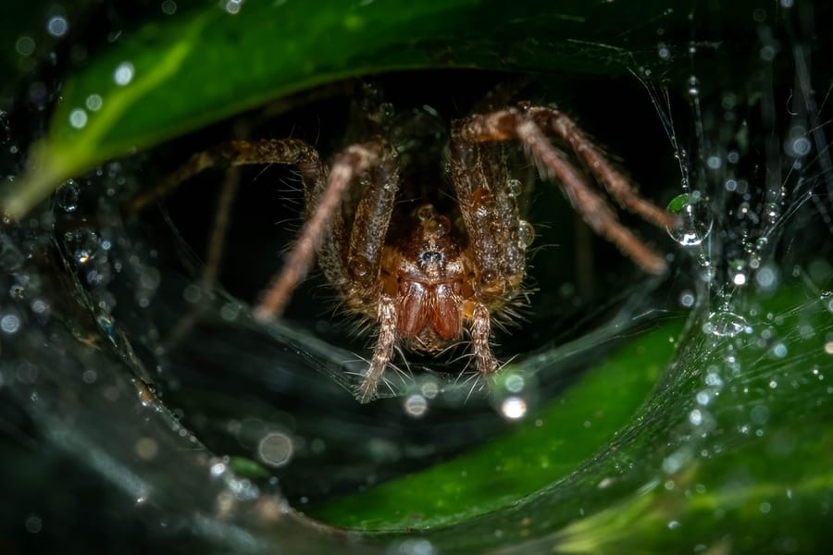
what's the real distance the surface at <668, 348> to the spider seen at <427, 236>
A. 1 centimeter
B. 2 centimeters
A
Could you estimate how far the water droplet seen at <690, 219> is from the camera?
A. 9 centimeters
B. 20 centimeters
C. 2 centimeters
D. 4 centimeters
D
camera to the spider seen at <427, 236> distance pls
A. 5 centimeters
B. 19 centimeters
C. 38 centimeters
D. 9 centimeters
A
